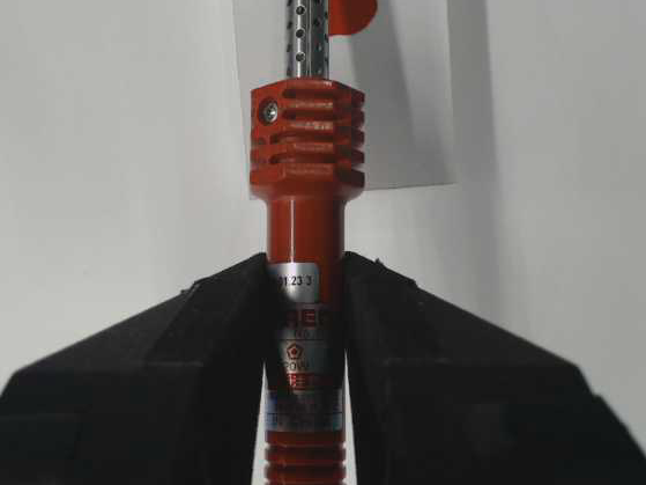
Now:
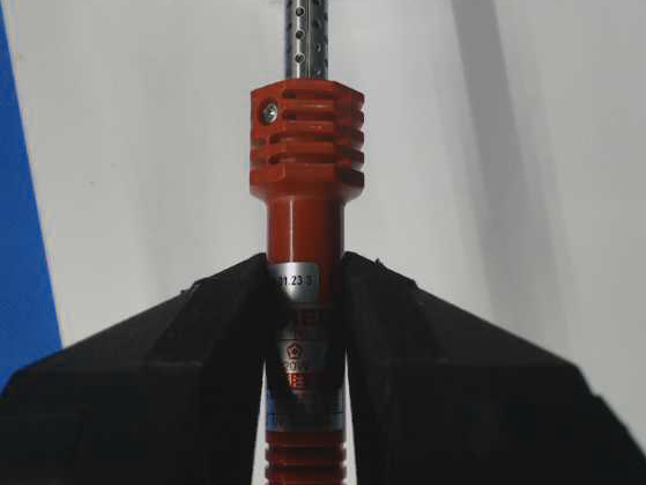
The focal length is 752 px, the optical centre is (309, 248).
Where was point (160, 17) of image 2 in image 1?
[154, 197]
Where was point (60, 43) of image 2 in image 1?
[41, 216]
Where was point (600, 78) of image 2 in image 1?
[634, 300]
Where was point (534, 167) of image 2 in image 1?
hidden
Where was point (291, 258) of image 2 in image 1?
moved
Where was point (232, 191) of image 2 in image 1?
hidden
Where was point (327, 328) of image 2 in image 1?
moved
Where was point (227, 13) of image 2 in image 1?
[229, 198]
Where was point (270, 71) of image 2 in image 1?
hidden
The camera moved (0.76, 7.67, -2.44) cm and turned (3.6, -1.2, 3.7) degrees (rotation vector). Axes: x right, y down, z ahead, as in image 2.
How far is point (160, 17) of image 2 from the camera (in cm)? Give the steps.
In image 1: (154, 197)
Lens distortion: small
Corrected for the turn = (154, 197) rotated by (-3.6, 1.2, -3.7) degrees = (169, 254)
Parallax in y = 254 - 17 = 237 px
Pixels from centre = 254 - 248 = 6 px
Depth = (focal length · move down - pixels from centre · move ahead) / parallax = (752 · 7.67 - 6 · (-2.44)) / 237 = (5767.84 - (-14.64)) / 237 = 5782.48 / 237 = 24.4 cm
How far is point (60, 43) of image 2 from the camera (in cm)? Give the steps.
In image 1: (41, 216)
Lens distortion: small
Corrected for the turn = (41, 216) rotated by (-3.6, 1.2, -3.7) degrees = (59, 280)
Parallax in y = 280 - 43 = 237 px
Pixels from centre = 280 - 248 = 32 px
Depth = (focal length · move down - pixels from centre · move ahead) / parallax = (752 · 7.67 - 32 · (-2.44)) / 237 = (5767.84 - (-78.08)) / 237 = 5845.92 / 237 = 24.7 cm
